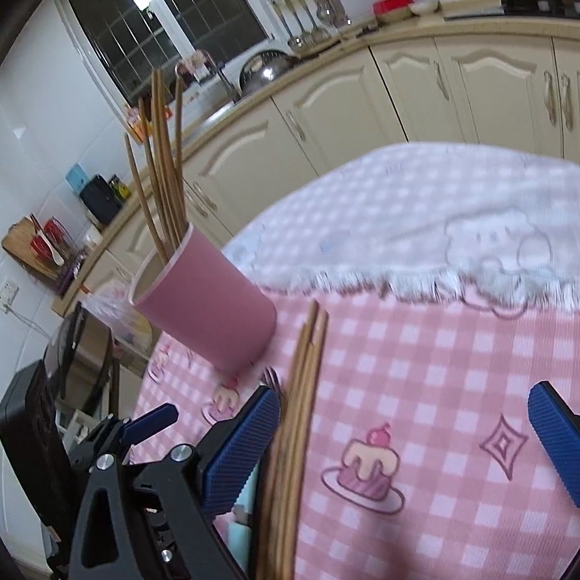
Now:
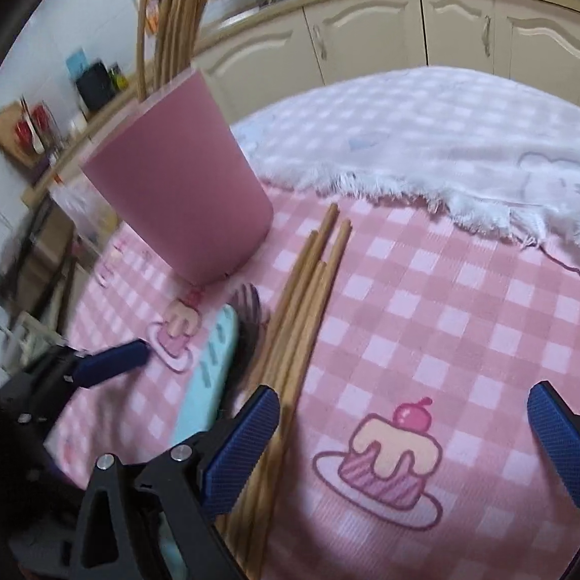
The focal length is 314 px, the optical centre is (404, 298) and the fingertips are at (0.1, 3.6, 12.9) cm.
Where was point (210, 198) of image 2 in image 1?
[228, 315]
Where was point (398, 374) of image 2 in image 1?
[367, 411]
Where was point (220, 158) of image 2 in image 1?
[227, 287]
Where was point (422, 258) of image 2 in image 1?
[376, 328]
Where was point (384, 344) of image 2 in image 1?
[357, 392]
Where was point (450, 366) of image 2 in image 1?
[399, 400]
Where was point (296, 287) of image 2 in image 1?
[298, 364]
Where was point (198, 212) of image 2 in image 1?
[222, 325]
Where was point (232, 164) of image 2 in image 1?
[239, 286]
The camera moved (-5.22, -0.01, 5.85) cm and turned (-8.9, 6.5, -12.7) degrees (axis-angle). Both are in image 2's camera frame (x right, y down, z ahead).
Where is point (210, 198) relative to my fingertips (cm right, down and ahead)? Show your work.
In image 1: (228, 315)
Lens distortion: too large to triangulate
Depth: about 12.9 cm
Right of the camera: about -9.7 cm
Down from the camera: about -5.0 cm
From the fingertips = (right, down, depth) - fingertips = (-9.7, -5.0, 12.9) - (0.1, 3.6, 12.9) = (-9.8, -8.6, 0.0) cm
Is that point where the fingertips would close? no
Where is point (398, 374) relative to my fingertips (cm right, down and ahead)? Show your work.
In image 1: (367, 411)
Lens distortion: small
With the camera's turn undone = (367, 411) rotated by (8.9, -6.5, 12.7) degrees = (314, 346)
Shift in x = 314 - 398 = -84 px
Pixels from centre = 314 - 404 = -90 px
Depth = (focal length * move right - pixels from centre * move ahead) / shift = (314 * (-5.22) - (-90) * 5.85) / (-84) = (-1639.08 - (-526.5)) / (-84) = -1112.58 / (-84) = 13.2 cm
Right of the camera = (x - centre x) * depth / focal length = (398 - 404) * 13.2 / 314 = -0.3 cm
Down from the camera = (y - centre y) * depth / focal length = (374 - 298) * 13.2 / 314 = 3.2 cm
From the fingertips = (right, down, depth) - fingertips = (-0.3, 3.2, 13.2) - (0.1, 3.6, 12.9) = (-0.4, -0.4, 0.3) cm
Is that point where the fingertips would close? yes
